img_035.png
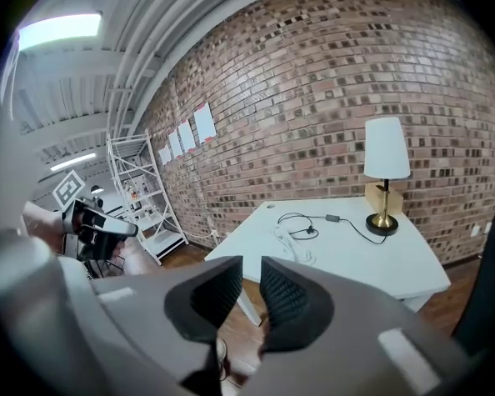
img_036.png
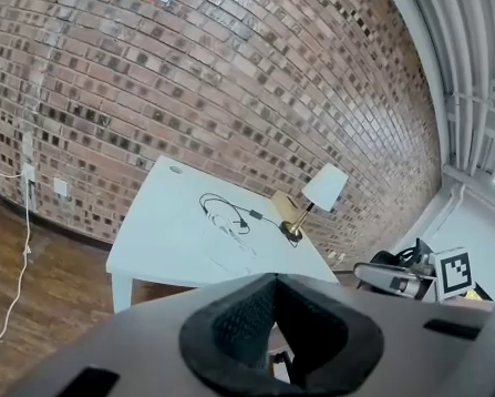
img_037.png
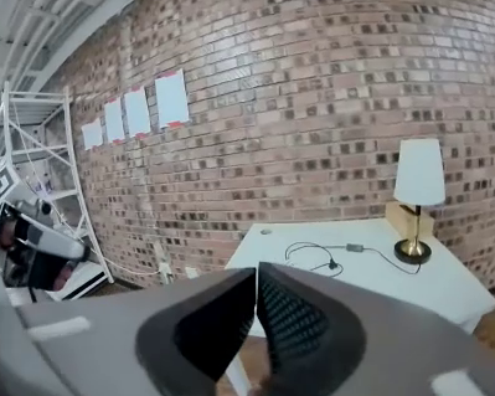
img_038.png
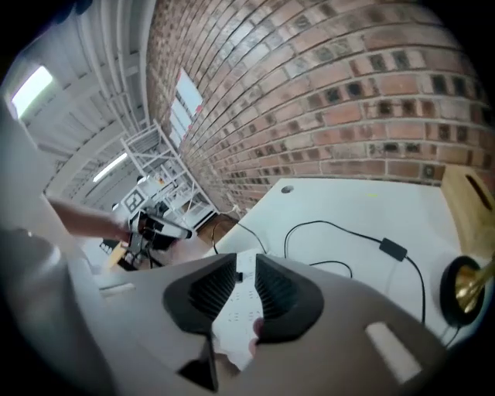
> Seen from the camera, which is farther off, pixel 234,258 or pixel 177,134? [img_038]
Pixel 177,134
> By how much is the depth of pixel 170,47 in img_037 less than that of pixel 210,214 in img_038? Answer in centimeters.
130 cm
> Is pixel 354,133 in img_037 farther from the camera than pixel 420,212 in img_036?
No
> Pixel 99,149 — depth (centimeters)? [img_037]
Approximately 125 cm
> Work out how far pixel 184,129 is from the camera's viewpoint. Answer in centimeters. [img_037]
Approximately 97 cm
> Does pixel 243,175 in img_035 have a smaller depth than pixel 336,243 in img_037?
No
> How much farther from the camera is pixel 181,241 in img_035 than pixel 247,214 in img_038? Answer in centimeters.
152 cm
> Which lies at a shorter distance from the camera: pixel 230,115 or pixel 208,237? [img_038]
Pixel 230,115
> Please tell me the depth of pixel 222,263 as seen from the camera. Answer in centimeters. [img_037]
Approximately 116 cm
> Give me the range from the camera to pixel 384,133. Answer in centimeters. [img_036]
Approximately 99 cm
